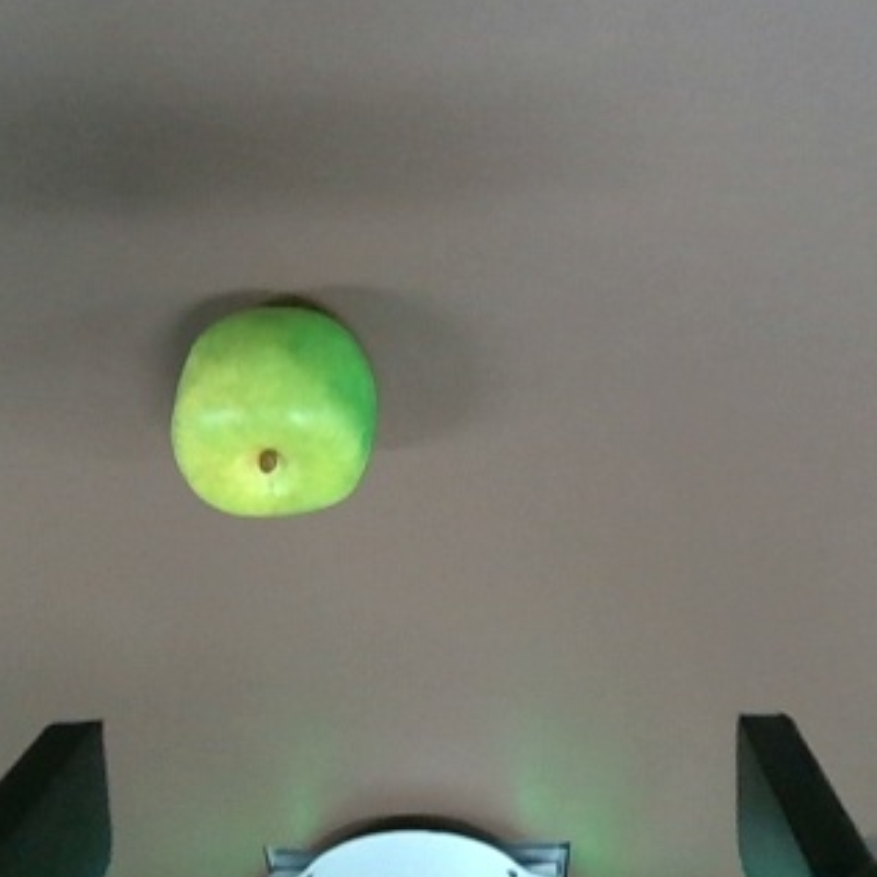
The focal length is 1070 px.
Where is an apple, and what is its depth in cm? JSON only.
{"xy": [275, 408], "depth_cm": 38.4}
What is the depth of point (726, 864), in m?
0.662
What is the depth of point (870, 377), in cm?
45.9
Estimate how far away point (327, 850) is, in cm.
64.1
